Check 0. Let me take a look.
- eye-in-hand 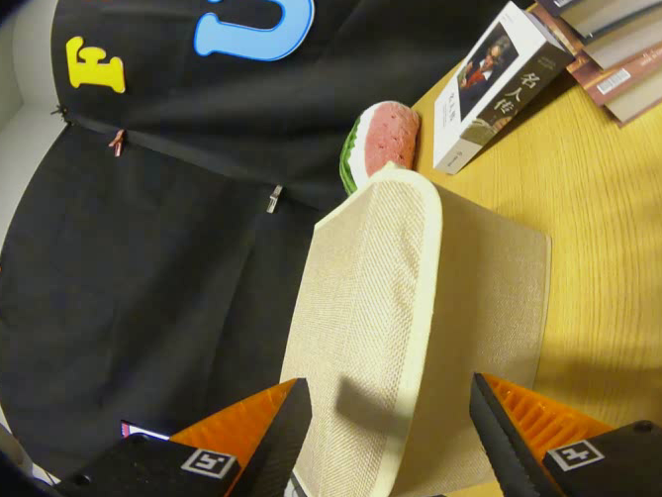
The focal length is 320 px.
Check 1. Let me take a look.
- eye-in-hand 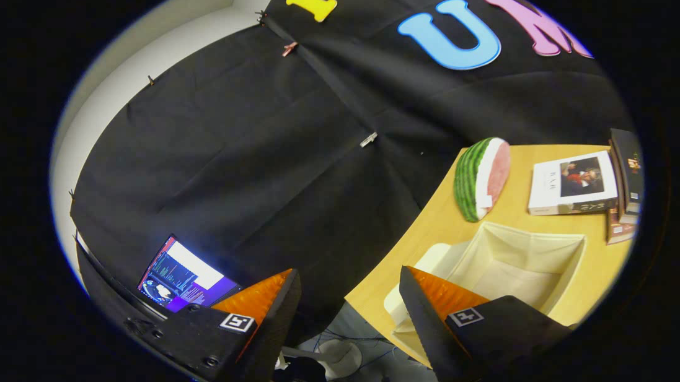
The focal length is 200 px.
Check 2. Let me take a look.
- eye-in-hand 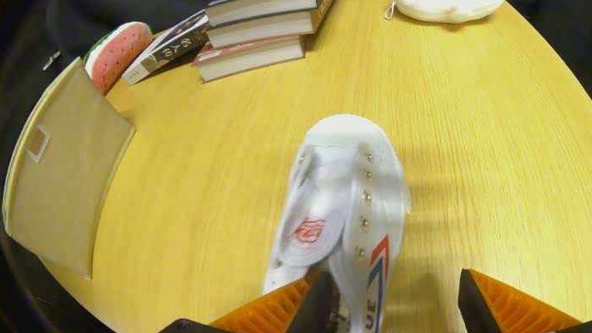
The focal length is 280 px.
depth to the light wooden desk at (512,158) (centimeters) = 19.3
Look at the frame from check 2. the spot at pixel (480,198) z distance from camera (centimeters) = 18.6
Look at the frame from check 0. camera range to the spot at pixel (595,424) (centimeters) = 6.7
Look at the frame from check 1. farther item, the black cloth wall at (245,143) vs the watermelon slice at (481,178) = black cloth wall
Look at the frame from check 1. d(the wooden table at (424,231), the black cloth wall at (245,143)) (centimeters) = 85.2
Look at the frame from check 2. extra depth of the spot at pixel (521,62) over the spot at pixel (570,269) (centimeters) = 13.1
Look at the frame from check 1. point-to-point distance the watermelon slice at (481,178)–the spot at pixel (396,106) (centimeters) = 62.1
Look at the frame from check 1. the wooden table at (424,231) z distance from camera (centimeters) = 58.6
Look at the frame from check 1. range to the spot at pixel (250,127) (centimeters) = 85.7
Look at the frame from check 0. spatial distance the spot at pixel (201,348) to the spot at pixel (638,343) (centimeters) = 113.3
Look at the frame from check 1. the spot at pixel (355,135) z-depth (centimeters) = 103.6
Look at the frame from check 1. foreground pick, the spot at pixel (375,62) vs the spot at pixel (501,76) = spot at pixel (501,76)
